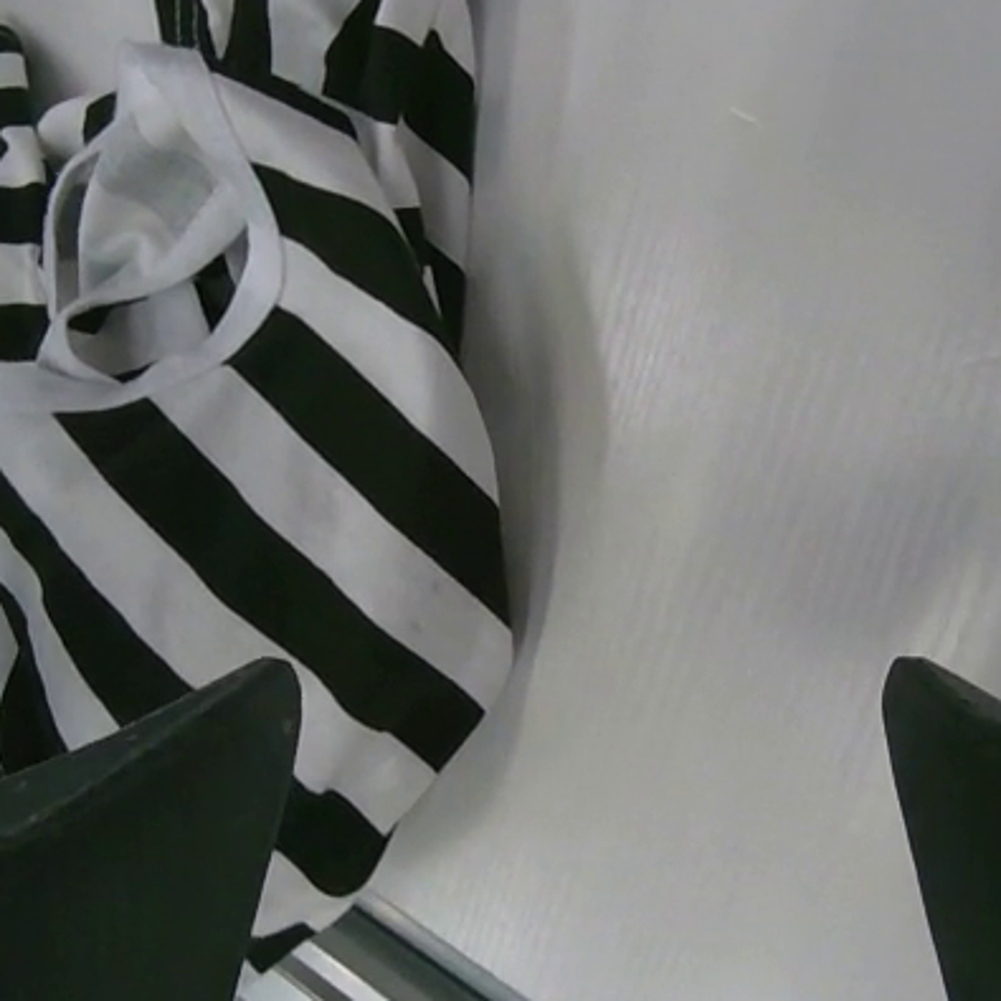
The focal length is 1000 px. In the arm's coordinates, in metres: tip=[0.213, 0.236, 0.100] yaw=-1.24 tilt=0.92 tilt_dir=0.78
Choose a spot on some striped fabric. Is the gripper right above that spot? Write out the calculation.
Striped fabric: pixel (186, 282)
Going straight down, the gripper lands at: (790, 607)
Error right in the image ≈ -0.145 m
Error up in the image ≈ 0.077 m
Image right, in the arm's axes = (cos(yaw), sin(yaw)) = (cos(-1.24), sin(-1.24)) = (0.325, -0.946)
Image up, in the arm's axes = (-sin(yaw), cos(yaw)) = (0.946, 0.325)
Move = error right * image right + error up * image up = -0.145 * (0.325, -0.946) + 0.077 * (0.946, 0.325) = (0.026, 0.162) m
New position = tip + move = (0.213, 0.236) + (0.026, 0.162) = (0.239, 0.398) m
Length of the move = sqrt(0.026^2 + 0.162^2) = 0.164 m
Lined up (within 0.02 m)? 0.164 >= 0.02, so no
